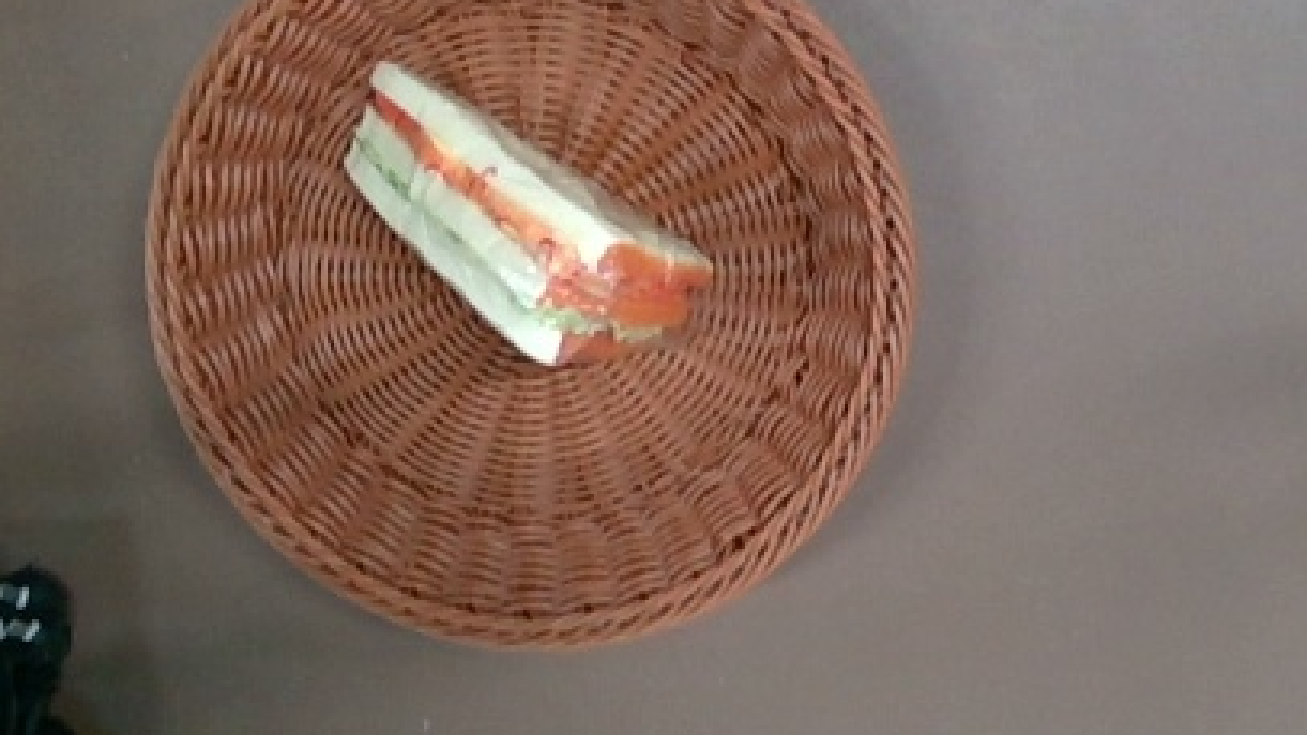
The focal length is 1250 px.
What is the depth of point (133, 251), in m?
0.529
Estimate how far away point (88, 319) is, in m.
0.533
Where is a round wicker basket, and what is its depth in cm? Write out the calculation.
Position in the image: (309, 454)
Edges: (179, 406), (882, 124)
Size in the image = √((882 - 179)² + (406 - 124)²) = 757 px
Actual size ≈ 29.2 cm
Depth = focal length · actual size / size in the image = 1250 · 29.2 / 757 = 48.2 cm
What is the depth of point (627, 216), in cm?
45.5
